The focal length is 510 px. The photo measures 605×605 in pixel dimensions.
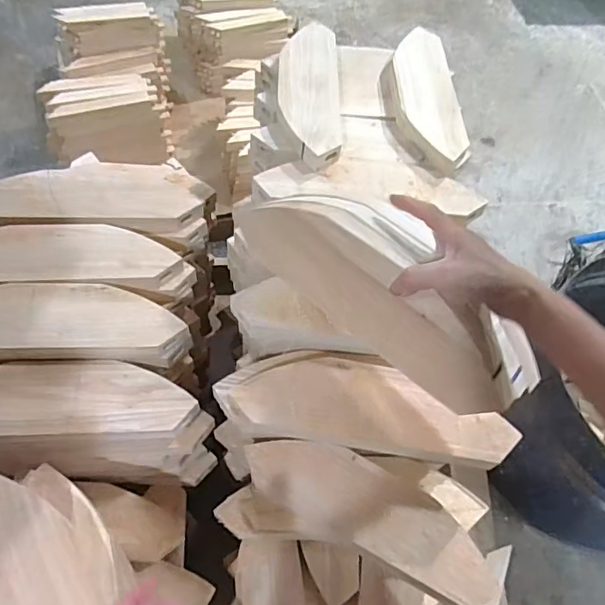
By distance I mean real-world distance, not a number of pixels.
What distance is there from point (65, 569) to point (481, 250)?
516mm

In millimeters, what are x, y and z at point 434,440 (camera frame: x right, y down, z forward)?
(148, 153, 566)

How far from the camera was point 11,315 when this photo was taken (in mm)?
622

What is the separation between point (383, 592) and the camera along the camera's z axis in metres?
0.715

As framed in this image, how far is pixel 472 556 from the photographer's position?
1.939ft

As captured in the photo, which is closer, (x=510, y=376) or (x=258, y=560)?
(x=510, y=376)

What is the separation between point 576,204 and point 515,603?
120.3 cm

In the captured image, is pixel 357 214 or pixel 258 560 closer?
pixel 357 214

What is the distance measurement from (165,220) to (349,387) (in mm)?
368

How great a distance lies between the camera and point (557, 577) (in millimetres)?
1111

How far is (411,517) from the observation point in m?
0.613

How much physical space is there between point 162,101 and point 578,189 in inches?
54.50

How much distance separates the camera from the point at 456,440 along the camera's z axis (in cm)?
57.1

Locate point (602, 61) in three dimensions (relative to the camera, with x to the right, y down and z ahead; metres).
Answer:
(1.233, -0.993, 2.091)

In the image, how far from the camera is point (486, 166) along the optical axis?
1.758 meters

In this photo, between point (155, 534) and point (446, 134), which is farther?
point (446, 134)

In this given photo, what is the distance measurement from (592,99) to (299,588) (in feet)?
6.771

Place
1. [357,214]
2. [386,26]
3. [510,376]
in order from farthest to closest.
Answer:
1. [386,26]
2. [357,214]
3. [510,376]

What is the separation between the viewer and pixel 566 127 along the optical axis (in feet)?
6.241

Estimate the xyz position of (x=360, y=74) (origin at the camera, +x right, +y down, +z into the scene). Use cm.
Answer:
(9.7, -38.3, 85.5)

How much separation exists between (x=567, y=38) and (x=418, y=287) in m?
2.286

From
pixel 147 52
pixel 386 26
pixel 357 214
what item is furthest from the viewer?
pixel 386 26

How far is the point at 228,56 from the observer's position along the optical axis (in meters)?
1.584
